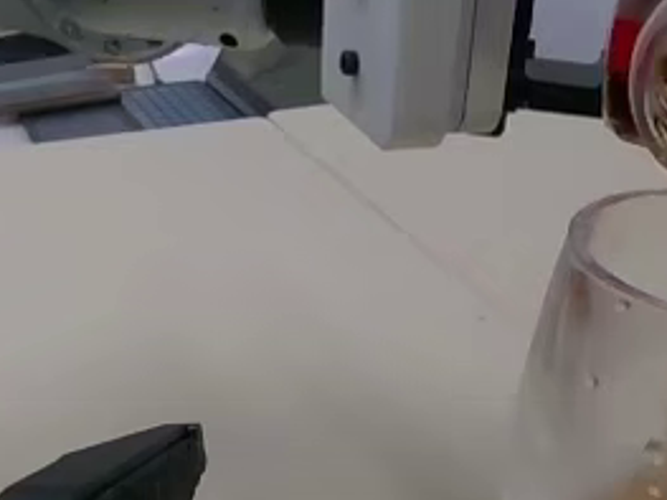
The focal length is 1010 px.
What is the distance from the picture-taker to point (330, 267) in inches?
20.92

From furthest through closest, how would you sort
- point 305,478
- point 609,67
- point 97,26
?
point 305,478 → point 97,26 → point 609,67

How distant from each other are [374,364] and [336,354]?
1.9cm

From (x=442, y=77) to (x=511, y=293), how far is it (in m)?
0.314

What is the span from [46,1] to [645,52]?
15.4 centimetres

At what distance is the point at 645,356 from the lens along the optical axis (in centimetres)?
17.0

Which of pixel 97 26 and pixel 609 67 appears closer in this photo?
pixel 609 67

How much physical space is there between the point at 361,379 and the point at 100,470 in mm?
358

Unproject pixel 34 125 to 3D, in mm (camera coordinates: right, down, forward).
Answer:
(-276, -113, 982)

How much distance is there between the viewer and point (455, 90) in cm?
20.7

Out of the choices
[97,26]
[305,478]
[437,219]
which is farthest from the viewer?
[437,219]

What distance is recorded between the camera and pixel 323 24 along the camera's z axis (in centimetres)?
25.2

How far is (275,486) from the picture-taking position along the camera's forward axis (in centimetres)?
37.3

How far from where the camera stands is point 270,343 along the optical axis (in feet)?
1.526

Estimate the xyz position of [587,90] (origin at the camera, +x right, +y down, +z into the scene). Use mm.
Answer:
(62, -39, 243)

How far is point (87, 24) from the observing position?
266mm

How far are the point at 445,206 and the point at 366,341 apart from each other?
0.158 metres

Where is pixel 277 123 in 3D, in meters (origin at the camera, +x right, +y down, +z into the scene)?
(-0.037, -0.087, 0.724)

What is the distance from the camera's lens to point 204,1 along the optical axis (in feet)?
0.839

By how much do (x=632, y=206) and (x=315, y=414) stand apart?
235 mm

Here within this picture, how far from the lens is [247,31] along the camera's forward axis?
25.9 centimetres
